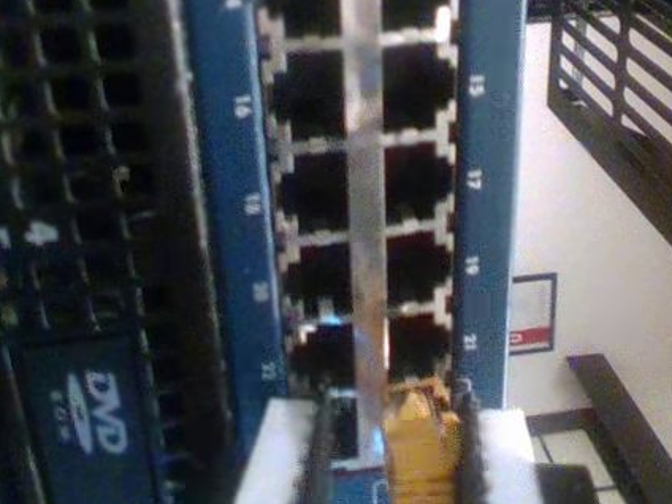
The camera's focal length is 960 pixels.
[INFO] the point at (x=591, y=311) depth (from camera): 311.4 centimeters
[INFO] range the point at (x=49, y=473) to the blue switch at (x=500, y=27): 8.6 centimeters
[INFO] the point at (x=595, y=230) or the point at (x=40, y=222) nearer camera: The point at (x=40, y=222)
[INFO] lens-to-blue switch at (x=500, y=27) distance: 12.7 centimeters
